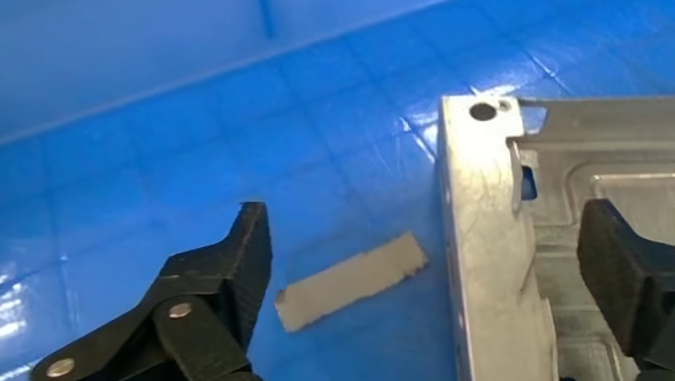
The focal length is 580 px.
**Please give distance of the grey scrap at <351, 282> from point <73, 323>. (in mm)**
125 mm

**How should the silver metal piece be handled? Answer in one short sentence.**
Grip it firmly by its raised side wall, and watch out for edges that may be sharp.

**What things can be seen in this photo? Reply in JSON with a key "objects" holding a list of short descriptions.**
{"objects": ["black gripper fingers", "flat grey strip with rough ends", "silver metal casing with holes", "shiny blue surface with grid-like creases", "translucent blue plastic-looking object"]}

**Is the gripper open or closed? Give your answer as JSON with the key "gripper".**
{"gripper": "open"}

